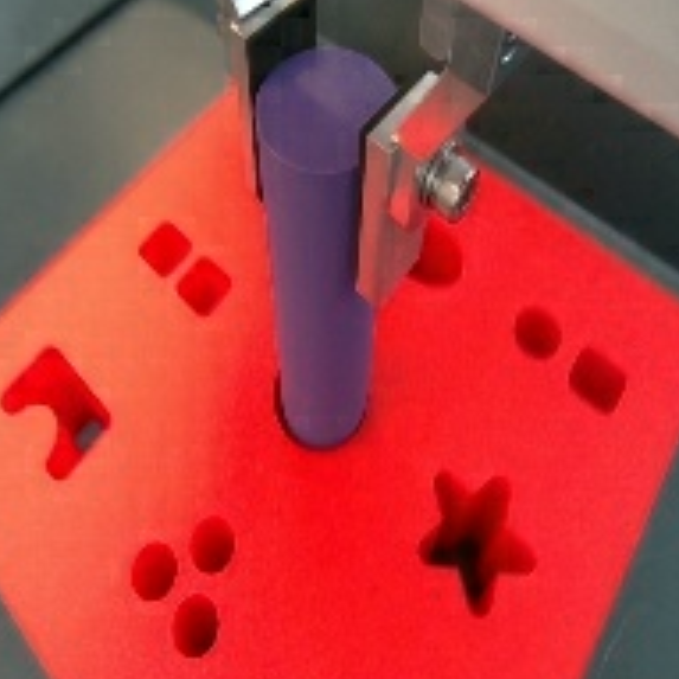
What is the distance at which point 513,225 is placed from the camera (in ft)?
0.803

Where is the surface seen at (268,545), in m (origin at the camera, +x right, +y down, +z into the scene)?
(-0.024, 0.051, 0.184)

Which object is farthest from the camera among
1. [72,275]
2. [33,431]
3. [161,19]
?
[161,19]

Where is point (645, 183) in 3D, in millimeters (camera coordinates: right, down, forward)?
(156, -60, 294)

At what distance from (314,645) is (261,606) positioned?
19 mm

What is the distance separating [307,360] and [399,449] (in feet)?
0.181

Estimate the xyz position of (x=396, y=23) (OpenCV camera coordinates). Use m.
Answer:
(0.035, -0.146, 0.341)

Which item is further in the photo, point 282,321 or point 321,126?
point 282,321

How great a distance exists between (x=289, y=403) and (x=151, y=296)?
78 mm

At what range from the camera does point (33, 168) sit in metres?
0.309

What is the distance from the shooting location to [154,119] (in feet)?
1.082

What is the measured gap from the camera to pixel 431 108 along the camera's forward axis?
11.3cm

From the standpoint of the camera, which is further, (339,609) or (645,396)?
(645,396)

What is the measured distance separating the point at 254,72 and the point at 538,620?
14.8 cm

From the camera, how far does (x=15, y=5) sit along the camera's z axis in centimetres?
33.7

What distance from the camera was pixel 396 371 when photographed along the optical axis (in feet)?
0.698

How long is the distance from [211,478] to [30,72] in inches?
10.73

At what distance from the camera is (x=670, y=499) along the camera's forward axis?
24.8 centimetres

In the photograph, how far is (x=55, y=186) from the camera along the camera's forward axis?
30.5 centimetres

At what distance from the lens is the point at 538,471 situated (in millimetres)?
198

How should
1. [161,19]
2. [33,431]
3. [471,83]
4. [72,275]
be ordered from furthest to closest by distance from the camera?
[161,19]
[72,275]
[33,431]
[471,83]

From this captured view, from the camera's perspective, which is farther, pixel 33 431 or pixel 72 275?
pixel 72 275

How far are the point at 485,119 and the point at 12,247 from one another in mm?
274
